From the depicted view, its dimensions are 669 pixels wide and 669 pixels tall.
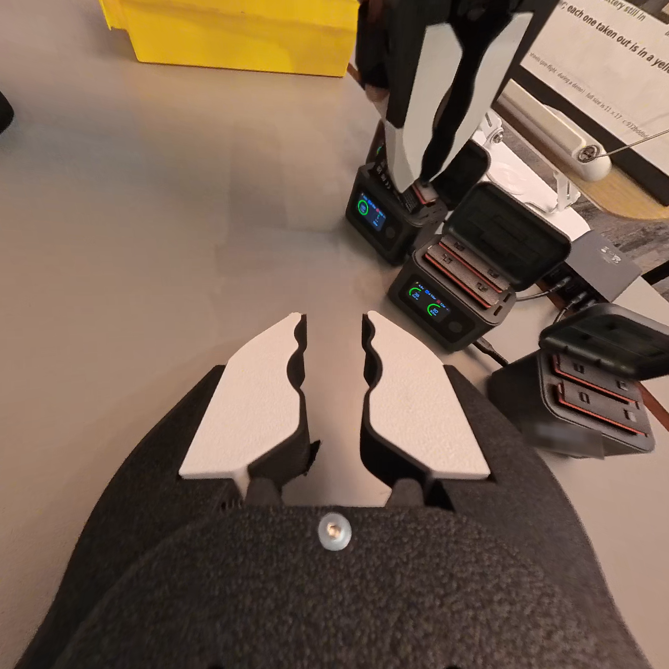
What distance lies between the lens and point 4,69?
0.256 m

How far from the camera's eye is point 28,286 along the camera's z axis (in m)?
0.172

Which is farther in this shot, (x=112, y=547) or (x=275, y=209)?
(x=275, y=209)

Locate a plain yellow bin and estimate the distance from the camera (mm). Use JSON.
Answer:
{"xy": [235, 32], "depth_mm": 320}

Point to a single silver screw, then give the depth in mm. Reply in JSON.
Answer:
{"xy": [333, 531], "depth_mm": 52}

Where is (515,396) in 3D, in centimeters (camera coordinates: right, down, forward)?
(11.9, 4.1, 18.5)

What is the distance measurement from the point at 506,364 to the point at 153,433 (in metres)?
0.231

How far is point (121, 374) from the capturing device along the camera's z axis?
0.162 meters

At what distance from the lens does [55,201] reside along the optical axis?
0.205 meters

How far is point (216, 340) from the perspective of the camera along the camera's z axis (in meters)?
0.185

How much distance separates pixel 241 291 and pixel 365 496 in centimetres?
15.9

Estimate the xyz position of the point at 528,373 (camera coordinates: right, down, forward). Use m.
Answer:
(0.125, 0.025, 0.181)

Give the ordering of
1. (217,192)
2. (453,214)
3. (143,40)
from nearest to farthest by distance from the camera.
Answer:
(453,214) < (217,192) < (143,40)

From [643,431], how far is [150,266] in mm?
327

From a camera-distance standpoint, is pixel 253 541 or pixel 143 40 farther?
pixel 143 40

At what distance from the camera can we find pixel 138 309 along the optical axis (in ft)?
0.598

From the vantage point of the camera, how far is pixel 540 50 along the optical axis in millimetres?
227

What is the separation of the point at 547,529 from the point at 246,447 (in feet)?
0.210

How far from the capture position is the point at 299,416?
0.249ft
